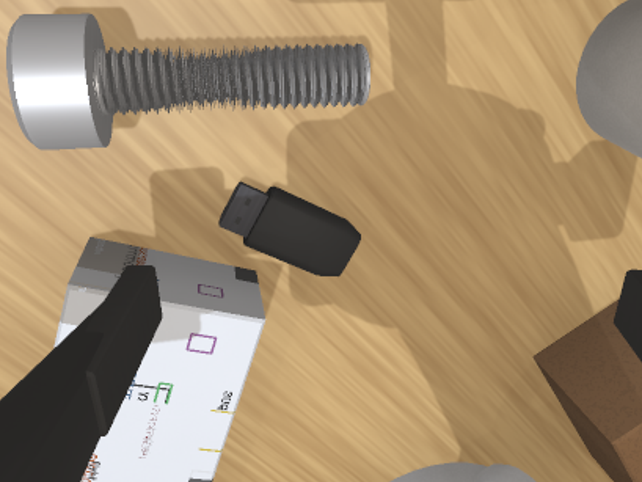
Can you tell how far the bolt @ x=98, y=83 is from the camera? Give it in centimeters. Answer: 12.3
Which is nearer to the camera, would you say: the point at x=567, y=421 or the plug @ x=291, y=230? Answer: plug @ x=291, y=230
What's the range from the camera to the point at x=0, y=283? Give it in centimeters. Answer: 16.1
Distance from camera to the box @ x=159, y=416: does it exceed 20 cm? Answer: No.
